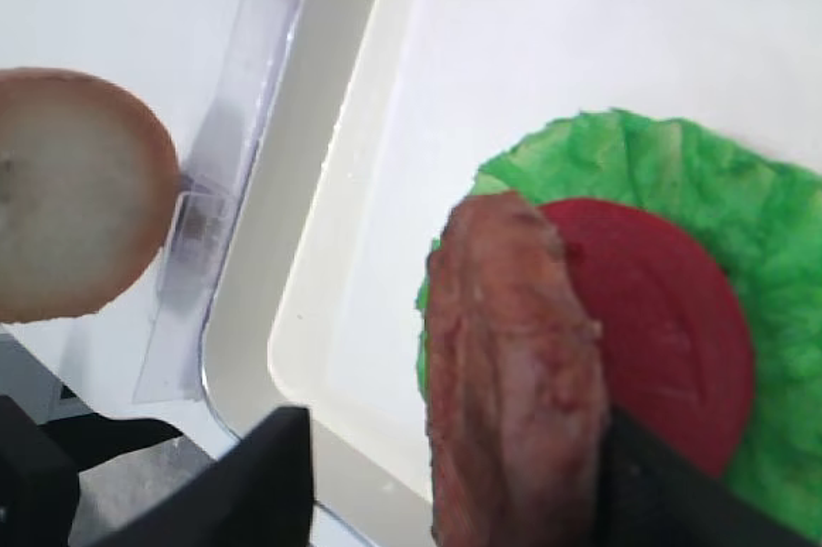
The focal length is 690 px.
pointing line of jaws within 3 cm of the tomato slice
No
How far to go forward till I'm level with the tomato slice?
Still 4.1 cm.
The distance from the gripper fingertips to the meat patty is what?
Estimated at 3.0 cm.
